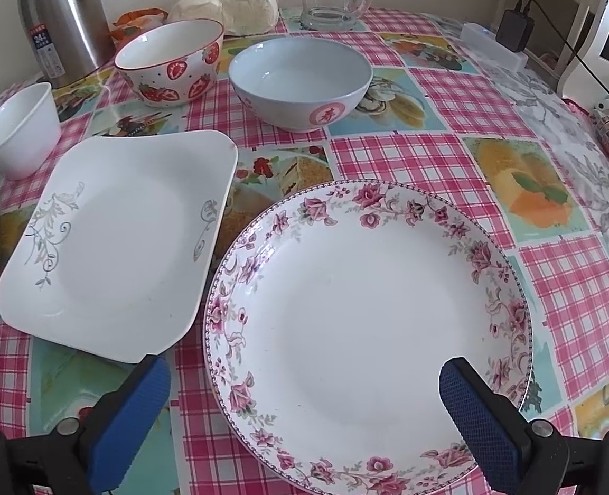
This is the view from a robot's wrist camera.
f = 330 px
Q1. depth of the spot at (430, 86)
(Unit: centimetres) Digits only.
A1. 31.4

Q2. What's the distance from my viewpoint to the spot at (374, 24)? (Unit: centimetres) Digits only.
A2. 41.1

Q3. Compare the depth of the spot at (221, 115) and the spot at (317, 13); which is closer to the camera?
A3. spot at (221, 115)

